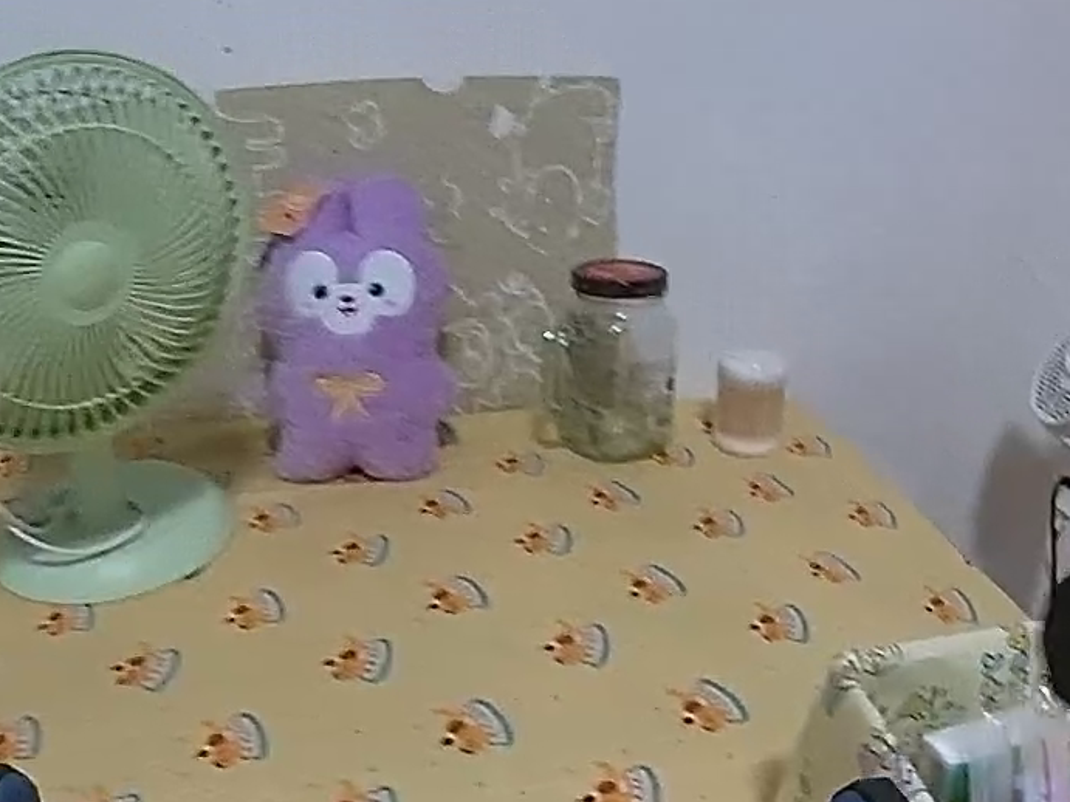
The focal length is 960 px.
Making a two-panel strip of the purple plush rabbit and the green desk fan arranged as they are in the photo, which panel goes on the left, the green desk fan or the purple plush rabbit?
The green desk fan.
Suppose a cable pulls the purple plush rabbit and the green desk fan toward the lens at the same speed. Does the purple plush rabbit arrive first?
No.
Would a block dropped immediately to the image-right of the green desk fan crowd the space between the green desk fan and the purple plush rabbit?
Yes.
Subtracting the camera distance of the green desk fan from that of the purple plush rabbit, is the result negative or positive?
Positive.
